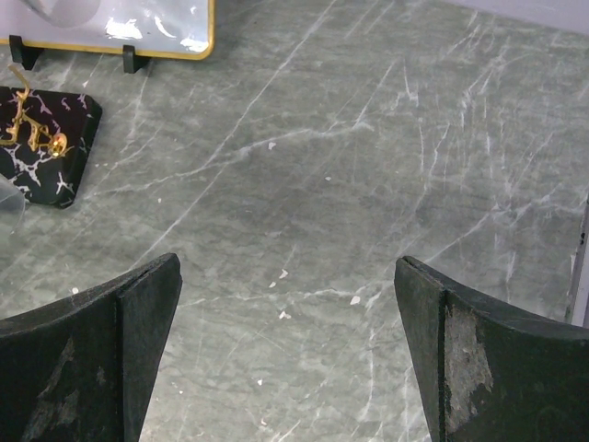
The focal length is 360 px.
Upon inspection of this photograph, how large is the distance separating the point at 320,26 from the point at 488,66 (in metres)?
0.208

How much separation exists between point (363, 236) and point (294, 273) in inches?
3.26

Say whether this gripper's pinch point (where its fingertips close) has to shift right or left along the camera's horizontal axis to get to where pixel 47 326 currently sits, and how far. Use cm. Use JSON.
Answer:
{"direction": "left", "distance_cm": 4.7}

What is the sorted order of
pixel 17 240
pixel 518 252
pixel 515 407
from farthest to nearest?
pixel 17 240 → pixel 518 252 → pixel 515 407

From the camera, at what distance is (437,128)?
0.406 meters

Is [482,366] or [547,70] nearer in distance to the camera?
[482,366]

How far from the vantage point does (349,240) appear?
0.381m

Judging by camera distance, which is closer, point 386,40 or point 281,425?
point 281,425

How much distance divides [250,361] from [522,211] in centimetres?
31.9

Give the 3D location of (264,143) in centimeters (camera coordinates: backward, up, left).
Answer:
(-41.6, 8.6, 4.2)

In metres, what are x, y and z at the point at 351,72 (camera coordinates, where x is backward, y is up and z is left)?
(-0.432, 0.175, -0.059)

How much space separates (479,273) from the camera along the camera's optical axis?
36.3 cm

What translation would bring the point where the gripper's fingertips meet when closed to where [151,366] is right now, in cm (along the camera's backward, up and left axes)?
(3.0, -3.2, 4.7)

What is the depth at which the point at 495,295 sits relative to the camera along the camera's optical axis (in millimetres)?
357

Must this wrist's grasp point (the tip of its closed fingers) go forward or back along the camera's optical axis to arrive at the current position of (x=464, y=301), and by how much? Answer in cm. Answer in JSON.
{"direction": "back", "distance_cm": 5.5}

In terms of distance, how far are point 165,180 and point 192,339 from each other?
0.178 metres

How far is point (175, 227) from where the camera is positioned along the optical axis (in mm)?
398

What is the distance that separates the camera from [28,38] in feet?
1.438

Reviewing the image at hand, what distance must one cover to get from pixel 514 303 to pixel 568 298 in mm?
54

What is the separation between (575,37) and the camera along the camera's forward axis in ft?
1.389

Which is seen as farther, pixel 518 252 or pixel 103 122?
pixel 103 122

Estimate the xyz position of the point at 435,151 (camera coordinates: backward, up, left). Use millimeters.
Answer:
(-399, 74, -149)

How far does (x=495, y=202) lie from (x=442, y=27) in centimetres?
22.7

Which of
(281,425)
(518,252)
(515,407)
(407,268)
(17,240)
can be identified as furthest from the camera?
(17,240)

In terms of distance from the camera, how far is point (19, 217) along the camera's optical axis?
0.412 meters

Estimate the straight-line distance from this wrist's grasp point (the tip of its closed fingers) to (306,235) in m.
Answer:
0.236

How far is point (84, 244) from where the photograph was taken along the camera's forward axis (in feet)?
1.311
